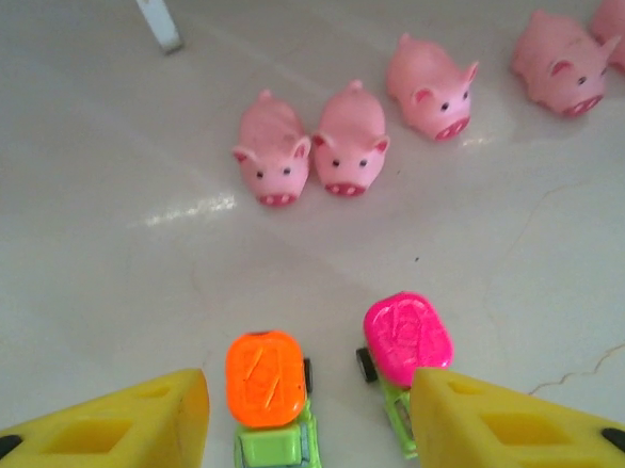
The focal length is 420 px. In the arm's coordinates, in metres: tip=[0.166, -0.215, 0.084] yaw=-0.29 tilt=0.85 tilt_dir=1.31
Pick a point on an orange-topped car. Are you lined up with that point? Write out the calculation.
Orange-topped car: pixel (269, 375)
Where the gripper would land if lowered straight down: (315, 398)
Error right in the picture ≈ -0.013 m
Error up in the picture ≈ 0.005 m
Picture right, in the arm's axes = (cos(yaw), sin(yaw)) = (cos(-0.29), sin(-0.29)) = (0.958, -0.286)
Picture up, in the arm's axes = (-sin(yaw), cos(yaw)) = (0.286, 0.958)
Move = error right × picture right + error up × picture up = -0.013 × (0.958, -0.286) + 0.005 × (0.286, 0.958) = (-0.011, 0.009) m
New position = tip + move = (0.166, -0.215) + (-0.011, 0.009) = (0.155, -0.206) m
Distance to move = √((-0.011)² + 0.009²) = 0.014 m
Lined up (within 0.02 m)? 0.014 < 0.02, so yes
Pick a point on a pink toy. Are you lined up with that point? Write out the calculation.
Pink toy: pixel (427, 84)
Where the gripper would land if lowered straight down: (315, 398)
Error right in the picture ≈ 0.051 m
Error up in the picture ≈ 0.123 m
Picture right, in the arm's axes = (cos(yaw), sin(yaw)) = (cos(-0.29), sin(-0.29)) = (0.958, -0.286)
Picture up, in the arm's axes = (-sin(yaw), cos(yaw)) = (0.286, 0.958)
Move = error right × picture right + error up × picture up = 0.051 × (0.958, -0.286) + 0.123 × (0.286, 0.958) = (0.084, 0.103) m
New position = tip + move = (0.166, -0.215) + (0.084, 0.103) = (0.250, -0.112) m
Distance to move = √(0.084² + 0.103²) = 0.133 m
Lined up (within 0.02 m)? 0.133 ≥ 0.02, so no
